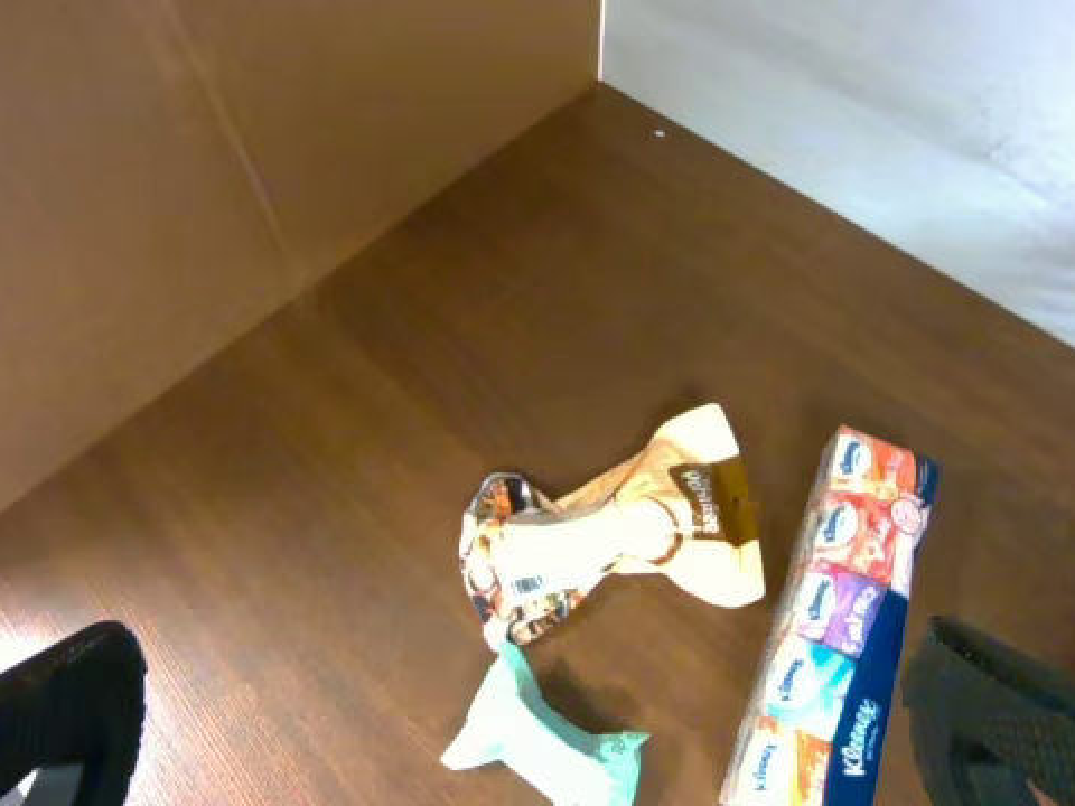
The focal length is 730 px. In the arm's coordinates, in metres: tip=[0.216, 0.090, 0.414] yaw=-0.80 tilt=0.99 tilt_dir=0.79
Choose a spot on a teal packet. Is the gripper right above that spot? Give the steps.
Teal packet: pixel (578, 764)
Where the gripper would land: (562, 799)
Error right in the picture ≈ 0.010 m
Error up in the picture ≈ 0.017 m
Picture right, in the arm's axes = (cos(yaw), sin(yaw)) = (cos(-0.80), sin(-0.80)) = (0.697, -0.717)
Picture up, in the arm's axes = (-sin(yaw), cos(yaw)) = (0.717, 0.697)
Move = error right · picture right + error up · picture up = 0.010 · (0.697, -0.717) + 0.017 · (0.717, 0.697) = (0.019, 0.005) m
Goal = tip + move = (0.216, 0.090) + (0.019, 0.005) = (0.235, 0.095) m
Length of the move = √(0.019² + 0.005²) = 0.01965 m
Lined up (within 0.02 m)? 0.01965 < 0.02, so yes
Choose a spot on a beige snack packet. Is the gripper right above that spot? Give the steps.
Beige snack packet: pixel (657, 518)
Where the gripper would land: (562, 799)
Error right in the picture ≈ 0.067 m
Error up in the picture ≈ 0.176 m
Picture right, in the arm's axes = (cos(yaw), sin(yaw)) = (cos(-0.80), sin(-0.80)) = (0.697, -0.717)
Picture up, in the arm's axes = (-sin(yaw), cos(yaw)) = (0.717, 0.697)
Move = error right · picture right + error up · picture up = 0.067 · (0.697, -0.717) + 0.176 · (0.717, 0.697) = (0.173, 0.075) m
Goal = tip + move = (0.216, 0.090) + (0.173, 0.075) = (0.389, 0.165) m
Length of the move = √(0.173² + 0.075²) = 0.189 m
Lined up (within 0.02 m)? 0.189 ≥ 0.02, so no
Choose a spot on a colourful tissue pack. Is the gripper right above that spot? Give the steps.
Colourful tissue pack: pixel (823, 695)
Where the gripper would land: (562, 799)
Error right in the picture ≈ 0.158 m
Error up in the picture ≈ 0.055 m
Picture right, in the arm's axes = (cos(yaw), sin(yaw)) = (cos(-0.80), sin(-0.80)) = (0.697, -0.717)
Picture up, in the arm's axes = (-sin(yaw), cos(yaw)) = (0.717, 0.697)
Move = error right · picture right + error up · picture up = 0.158 · (0.697, -0.717) + 0.055 · (0.717, 0.697) = (0.150, -0.075) m
Goal = tip + move = (0.216, 0.090) + (0.150, -0.075) = (0.366, 0.015) m
Length of the move = √(0.150² + (-0.075)²) = 0.168 m
Lined up (within 0.02 m)? 0.168 ≥ 0.02, so no
